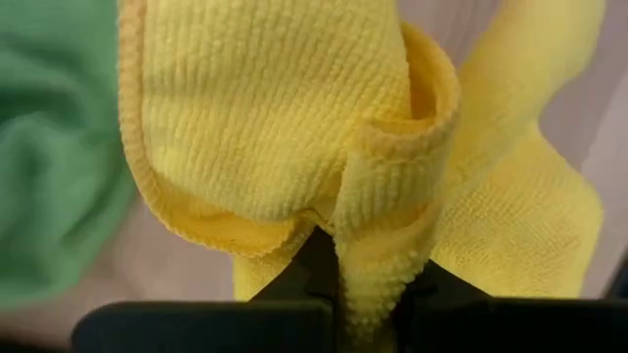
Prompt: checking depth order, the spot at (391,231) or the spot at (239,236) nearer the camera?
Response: the spot at (391,231)

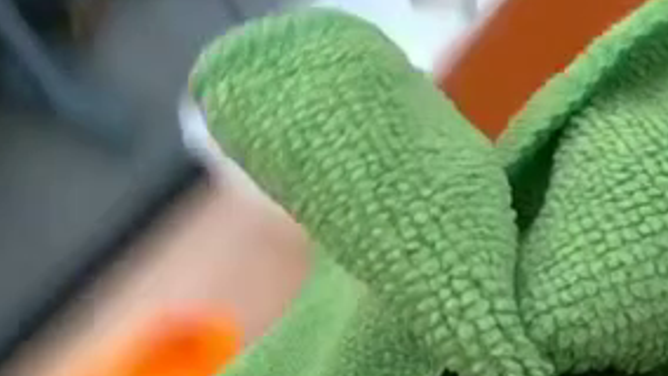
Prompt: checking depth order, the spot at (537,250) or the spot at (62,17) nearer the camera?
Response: the spot at (537,250)

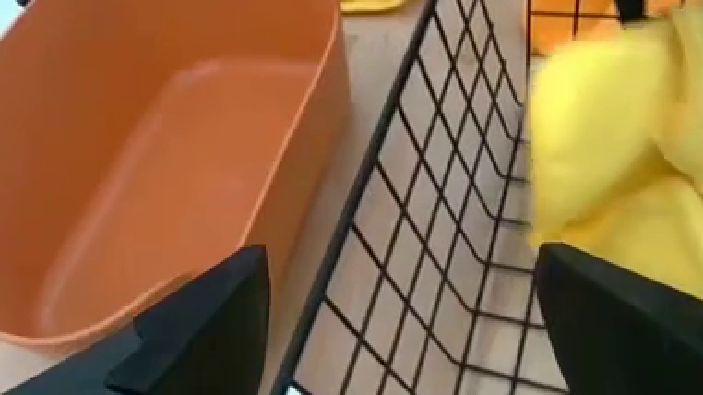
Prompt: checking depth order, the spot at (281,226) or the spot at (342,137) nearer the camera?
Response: the spot at (281,226)

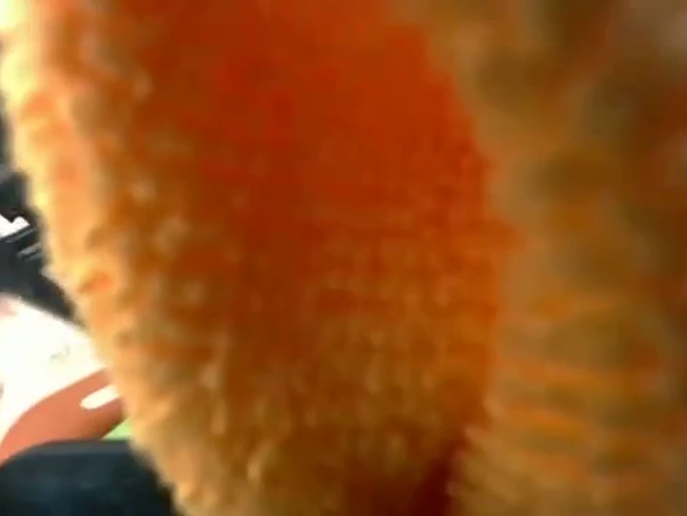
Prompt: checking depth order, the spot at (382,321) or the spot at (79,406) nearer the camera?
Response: the spot at (382,321)

